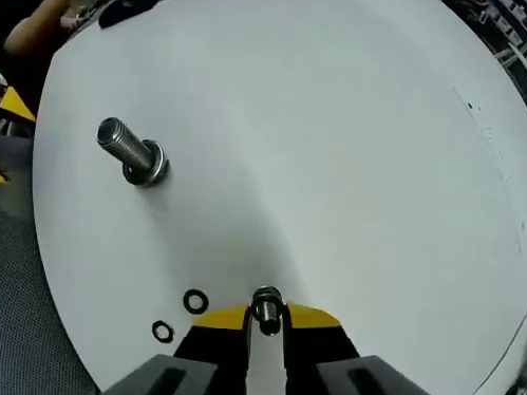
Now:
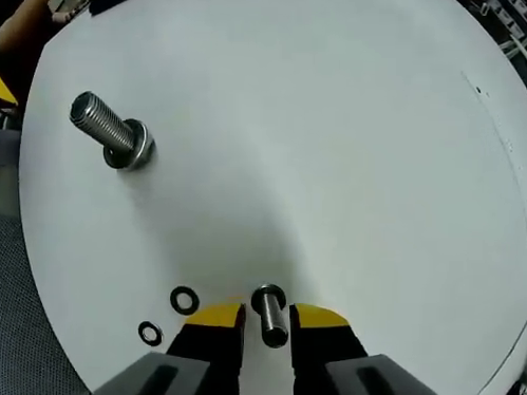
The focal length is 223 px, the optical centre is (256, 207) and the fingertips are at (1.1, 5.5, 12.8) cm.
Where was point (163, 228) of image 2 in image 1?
[174, 239]
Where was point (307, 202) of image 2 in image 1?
[302, 214]
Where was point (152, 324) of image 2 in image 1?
[165, 322]
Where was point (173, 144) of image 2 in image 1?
[186, 163]
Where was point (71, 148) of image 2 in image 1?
[88, 162]
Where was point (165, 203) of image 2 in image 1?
[177, 216]
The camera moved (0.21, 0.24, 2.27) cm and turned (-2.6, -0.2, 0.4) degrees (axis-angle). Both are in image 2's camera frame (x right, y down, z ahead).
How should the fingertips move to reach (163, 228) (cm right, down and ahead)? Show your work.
Same point in image 1: (174, 239)
Lens distortion: too large to triangulate
Depth ≈ 13.5 cm
Right of the camera ≈ -6.1 cm
Down from the camera ≈ 1.3 cm
From the fingertips = (right, down, depth) - fingertips = (-6.1, 1.3, 13.5) - (1.1, 5.5, 12.8) = (-7.2, -4.2, 0.7) cm
If I closed now, would that point be between the fingertips? no
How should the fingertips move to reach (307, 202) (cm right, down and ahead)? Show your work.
Same point in image 1: (302, 214)
Lens distortion: small
Corrected for the turn = (302, 214) rotated by (2.6, 0.2, -0.4) degrees = (303, 204)
Shift in x = 303 - 307 = -4 px, too small to triangulate
Depth ≈ 13.9 cm
Right of the camera = (x - centre x) · depth / focal length = (307 - 256) · 13.9 / 223 = 3.2 cm
Down from the camera = (y - centre y) · depth / focal length = (202 - 207) · 13.9 / 223 = -0.3 cm
From the fingertips = (right, down, depth) - fingertips = (3.2, -0.3, 13.9) - (1.1, 5.5, 12.8) = (2.1, -5.8, 1.1) cm
If I closed now, would that point be between the fingertips? no
